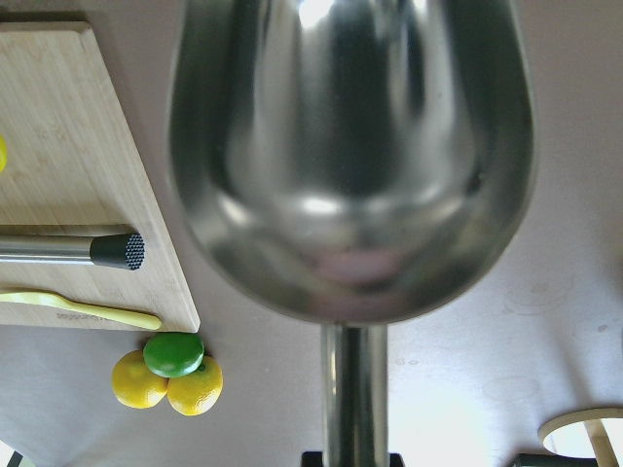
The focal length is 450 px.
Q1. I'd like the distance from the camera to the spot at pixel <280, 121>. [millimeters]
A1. About 106 millimetres

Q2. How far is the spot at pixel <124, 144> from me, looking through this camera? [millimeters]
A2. About 329 millimetres

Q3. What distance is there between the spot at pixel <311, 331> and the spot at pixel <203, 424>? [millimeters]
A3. About 340 millimetres

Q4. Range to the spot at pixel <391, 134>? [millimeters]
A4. About 105 millimetres

